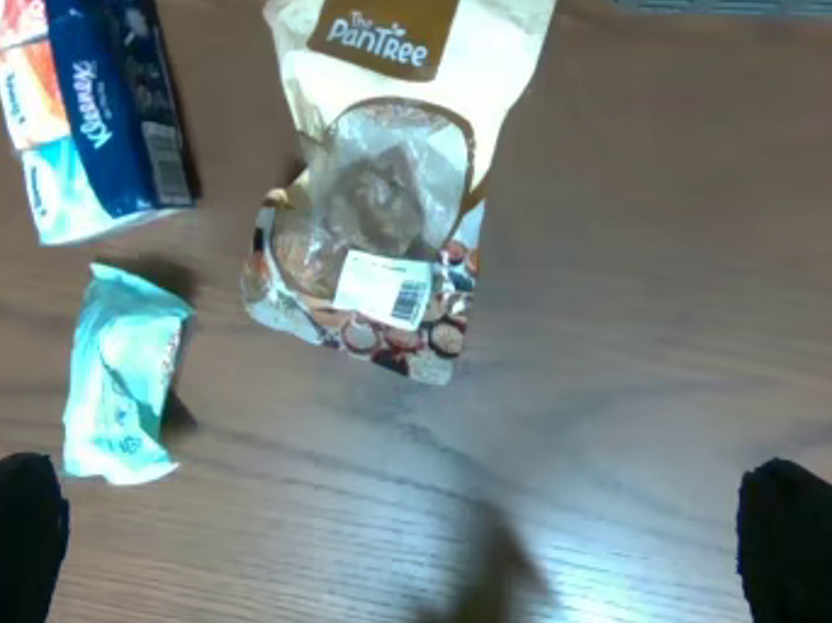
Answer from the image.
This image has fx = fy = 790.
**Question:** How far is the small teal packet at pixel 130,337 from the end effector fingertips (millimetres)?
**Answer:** 359 millimeters

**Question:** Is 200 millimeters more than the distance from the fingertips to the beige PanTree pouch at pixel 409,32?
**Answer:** No

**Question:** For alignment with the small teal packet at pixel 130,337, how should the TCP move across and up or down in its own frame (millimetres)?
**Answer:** 144 millimeters left; 170 millimeters down

